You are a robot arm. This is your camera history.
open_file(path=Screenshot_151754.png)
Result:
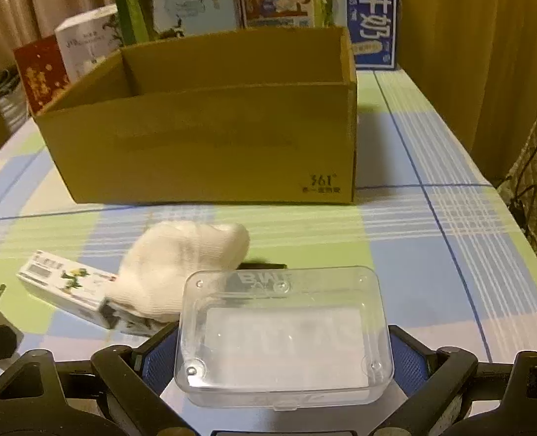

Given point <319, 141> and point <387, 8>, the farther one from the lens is point <387, 8>.
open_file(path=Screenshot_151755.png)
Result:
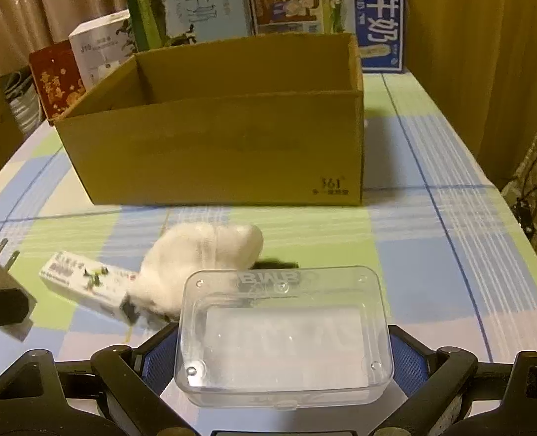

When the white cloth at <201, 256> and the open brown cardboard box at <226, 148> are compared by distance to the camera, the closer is the white cloth.
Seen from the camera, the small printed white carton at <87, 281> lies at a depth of 12 inches.
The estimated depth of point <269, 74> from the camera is 20 inches.
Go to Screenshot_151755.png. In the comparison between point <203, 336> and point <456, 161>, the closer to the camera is point <203, 336>.
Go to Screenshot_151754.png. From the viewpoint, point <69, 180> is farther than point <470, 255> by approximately 4 inches.
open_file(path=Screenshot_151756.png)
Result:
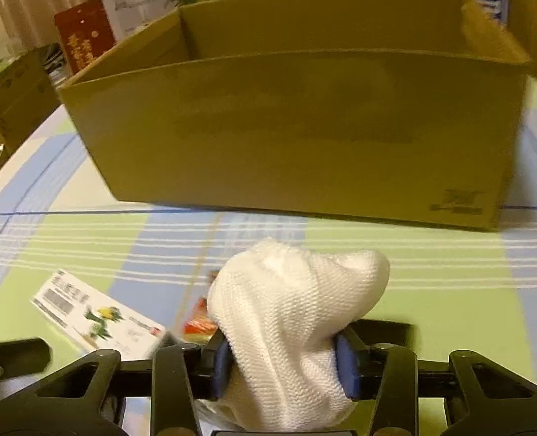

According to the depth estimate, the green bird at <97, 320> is 8 inches from the camera.
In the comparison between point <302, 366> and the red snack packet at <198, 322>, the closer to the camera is point <302, 366>.
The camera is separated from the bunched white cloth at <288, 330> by 5 inches.
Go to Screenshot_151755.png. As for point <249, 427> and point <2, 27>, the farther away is point <2, 27>.
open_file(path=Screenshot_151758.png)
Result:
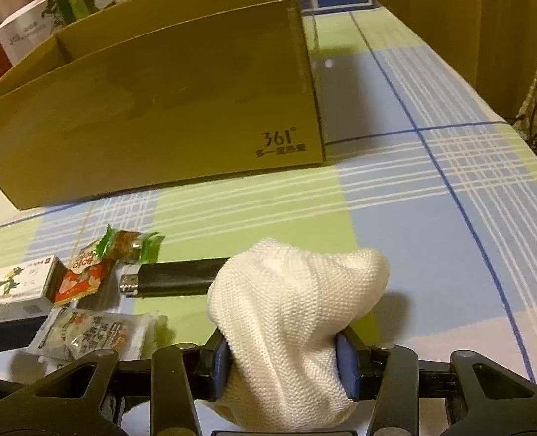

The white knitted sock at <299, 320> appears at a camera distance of 5 inches.
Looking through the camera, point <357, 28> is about 18 inches away.
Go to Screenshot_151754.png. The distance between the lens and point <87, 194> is 16 inches.
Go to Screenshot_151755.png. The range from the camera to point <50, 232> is 17 inches.
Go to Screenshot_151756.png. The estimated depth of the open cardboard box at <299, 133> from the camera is 9 inches.
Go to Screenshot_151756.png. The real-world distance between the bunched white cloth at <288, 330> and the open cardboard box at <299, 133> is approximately 6 inches.
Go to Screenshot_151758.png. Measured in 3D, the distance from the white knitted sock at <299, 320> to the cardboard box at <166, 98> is 7 inches.
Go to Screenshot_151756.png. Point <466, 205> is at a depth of 9 inches.
